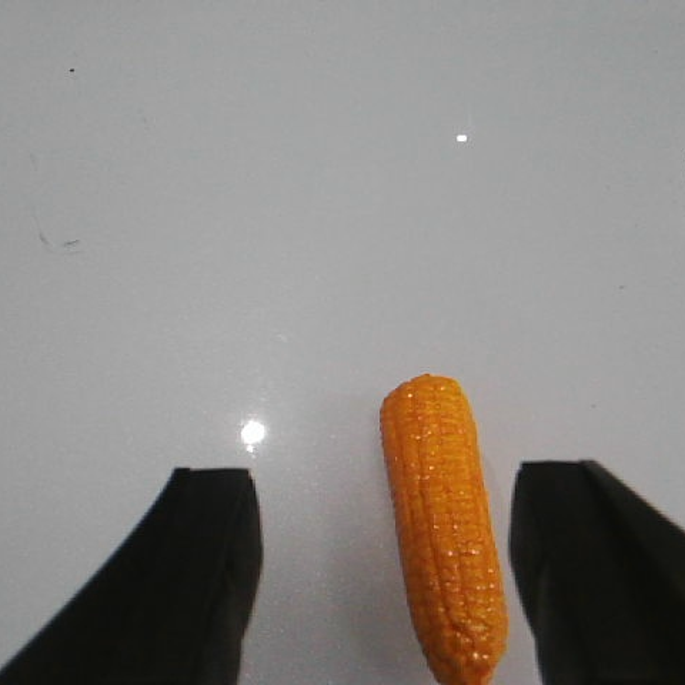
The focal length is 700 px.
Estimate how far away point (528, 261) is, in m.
0.427
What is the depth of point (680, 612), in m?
0.076
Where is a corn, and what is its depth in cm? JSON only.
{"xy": [450, 560], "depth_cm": 27.8}
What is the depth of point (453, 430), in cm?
31.1
